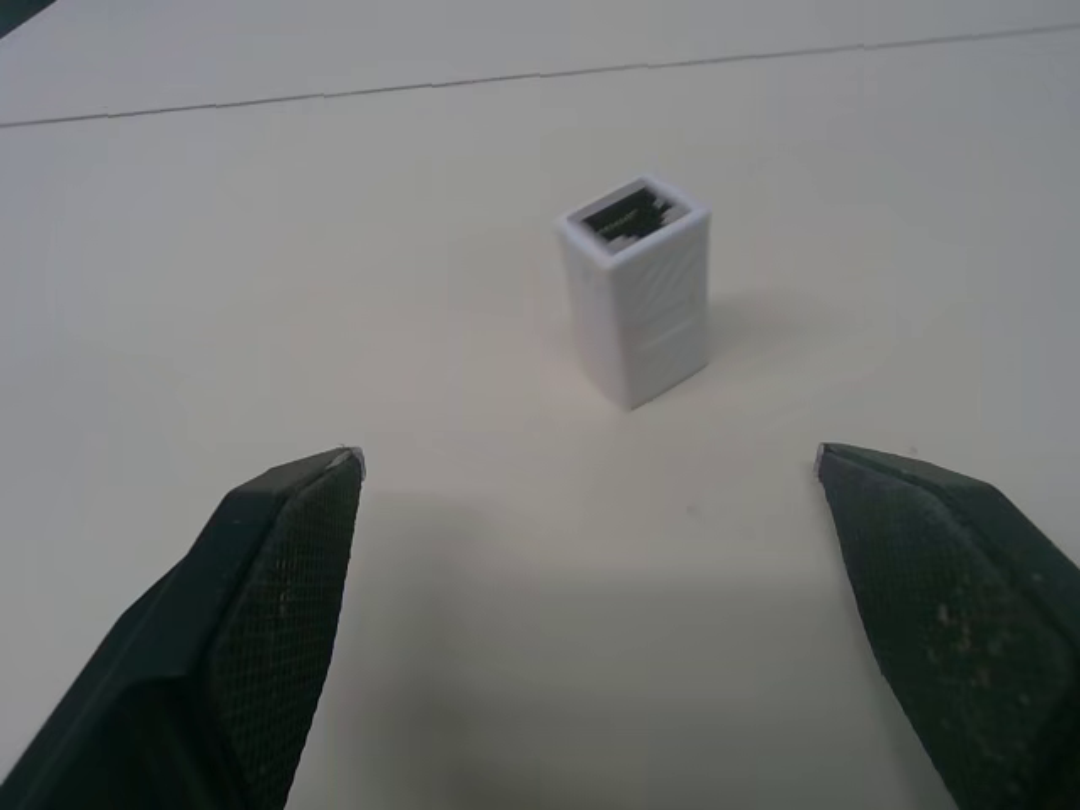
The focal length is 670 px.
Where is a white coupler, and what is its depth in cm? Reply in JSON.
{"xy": [637, 304], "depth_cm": 10.7}
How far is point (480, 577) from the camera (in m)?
0.107
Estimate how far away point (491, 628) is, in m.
0.100
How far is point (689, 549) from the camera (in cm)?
10.8
